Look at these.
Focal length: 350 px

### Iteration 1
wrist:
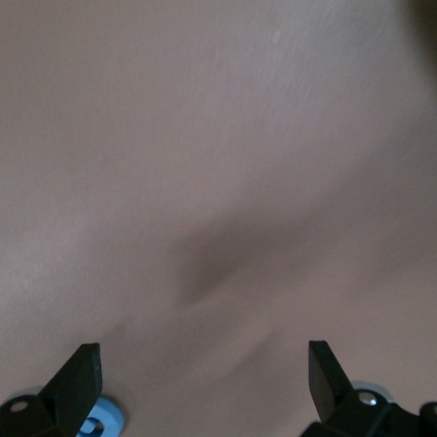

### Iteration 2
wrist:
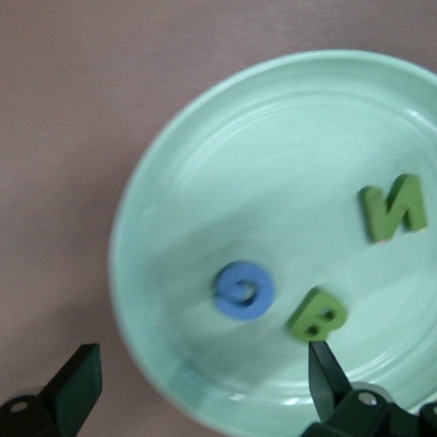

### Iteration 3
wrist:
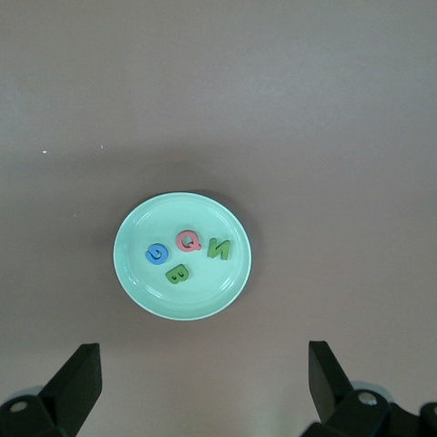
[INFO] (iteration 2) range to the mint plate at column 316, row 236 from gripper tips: 80 millimetres
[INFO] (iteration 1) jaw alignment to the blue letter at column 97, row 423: 65 millimetres left, then 63 millimetres down
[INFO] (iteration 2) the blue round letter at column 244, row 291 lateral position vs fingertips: 20 millimetres right
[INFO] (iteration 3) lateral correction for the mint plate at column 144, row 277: left
